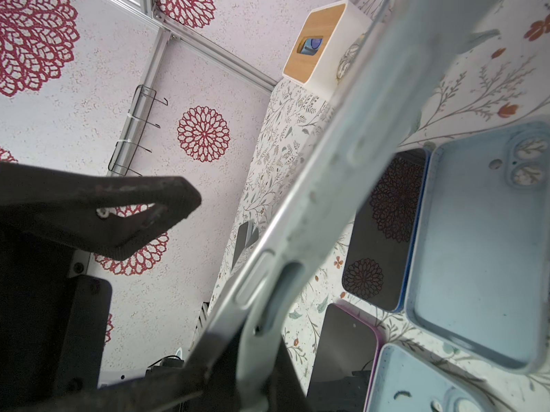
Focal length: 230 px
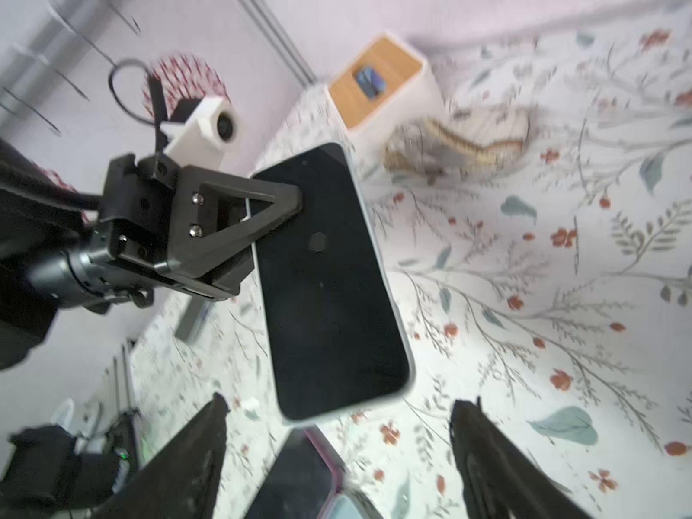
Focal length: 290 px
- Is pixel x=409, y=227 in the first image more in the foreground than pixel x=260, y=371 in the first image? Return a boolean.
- false
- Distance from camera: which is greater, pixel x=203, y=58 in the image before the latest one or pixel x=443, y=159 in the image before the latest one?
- pixel x=203, y=58 in the image before the latest one
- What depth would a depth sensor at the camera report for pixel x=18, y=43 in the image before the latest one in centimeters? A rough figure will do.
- 52 centimeters
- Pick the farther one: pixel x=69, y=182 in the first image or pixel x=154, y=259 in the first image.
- pixel x=154, y=259 in the first image
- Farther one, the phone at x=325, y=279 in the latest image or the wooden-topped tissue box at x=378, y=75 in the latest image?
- the wooden-topped tissue box
